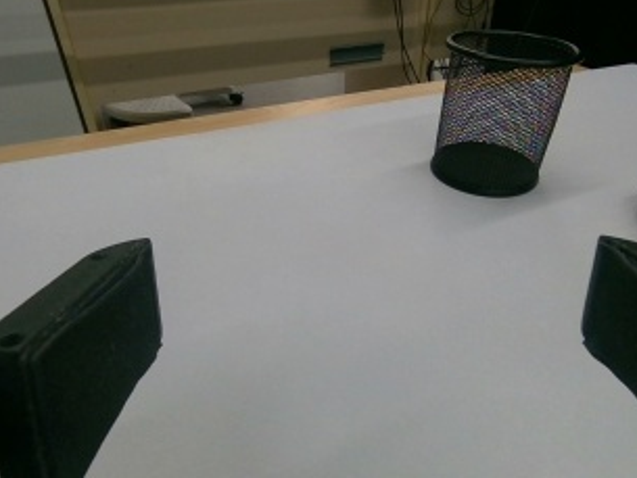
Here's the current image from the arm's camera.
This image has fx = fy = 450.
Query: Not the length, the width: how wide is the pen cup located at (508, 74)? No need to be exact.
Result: ~8 cm
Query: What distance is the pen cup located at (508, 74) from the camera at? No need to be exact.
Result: ~28 cm
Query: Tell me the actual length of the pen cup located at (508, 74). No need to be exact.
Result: ~13 cm
